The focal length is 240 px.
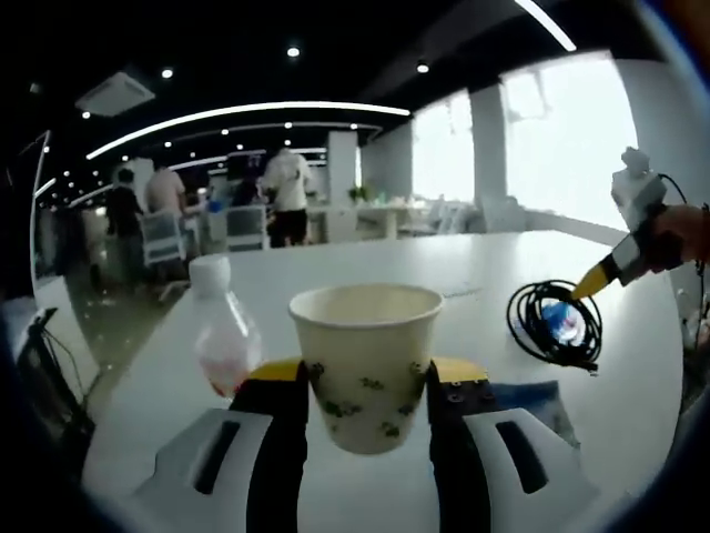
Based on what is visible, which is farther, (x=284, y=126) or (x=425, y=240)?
(x=284, y=126)

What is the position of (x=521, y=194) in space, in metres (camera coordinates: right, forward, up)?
(1.811, 2.199, 0.744)

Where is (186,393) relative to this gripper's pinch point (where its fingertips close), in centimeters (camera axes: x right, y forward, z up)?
(-21.9, 7.0, -11.7)

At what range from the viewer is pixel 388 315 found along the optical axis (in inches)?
5.09

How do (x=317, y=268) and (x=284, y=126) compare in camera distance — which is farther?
(x=284, y=126)

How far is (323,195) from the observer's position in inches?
225.15

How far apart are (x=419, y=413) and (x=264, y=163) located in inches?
124.37

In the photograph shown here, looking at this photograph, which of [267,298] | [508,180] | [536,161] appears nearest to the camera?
[267,298]

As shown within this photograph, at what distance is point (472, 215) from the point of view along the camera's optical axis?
247.5 cm

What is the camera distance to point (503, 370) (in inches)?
9.84

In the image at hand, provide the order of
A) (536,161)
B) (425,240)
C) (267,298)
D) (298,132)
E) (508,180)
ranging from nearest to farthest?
1. (267,298)
2. (425,240)
3. (536,161)
4. (508,180)
5. (298,132)

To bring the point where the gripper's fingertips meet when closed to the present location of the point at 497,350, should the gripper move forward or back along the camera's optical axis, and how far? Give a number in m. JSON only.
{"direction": "forward", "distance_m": 0.168}

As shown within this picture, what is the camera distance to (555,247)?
968mm

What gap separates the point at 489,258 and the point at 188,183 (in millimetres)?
3388

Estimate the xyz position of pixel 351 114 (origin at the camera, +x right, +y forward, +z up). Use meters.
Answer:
(-0.299, 4.583, 3.246)

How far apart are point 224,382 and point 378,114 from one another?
223.25 inches

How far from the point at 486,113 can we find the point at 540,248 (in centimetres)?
250.4

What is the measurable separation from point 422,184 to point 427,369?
4521 mm

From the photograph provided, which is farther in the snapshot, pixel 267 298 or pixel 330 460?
pixel 267 298

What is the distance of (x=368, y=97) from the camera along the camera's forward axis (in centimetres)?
356.5

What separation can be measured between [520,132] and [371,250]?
2.542 meters

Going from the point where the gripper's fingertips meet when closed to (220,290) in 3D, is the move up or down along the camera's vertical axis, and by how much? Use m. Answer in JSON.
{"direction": "up", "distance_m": 0.029}

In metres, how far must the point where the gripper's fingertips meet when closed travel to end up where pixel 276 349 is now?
0.243

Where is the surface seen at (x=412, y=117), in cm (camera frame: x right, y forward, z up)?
(98.1, 415.2, 292.9)

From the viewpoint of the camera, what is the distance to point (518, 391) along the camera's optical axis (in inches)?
7.29

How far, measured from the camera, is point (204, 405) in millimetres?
186

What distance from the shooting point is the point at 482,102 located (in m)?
2.399
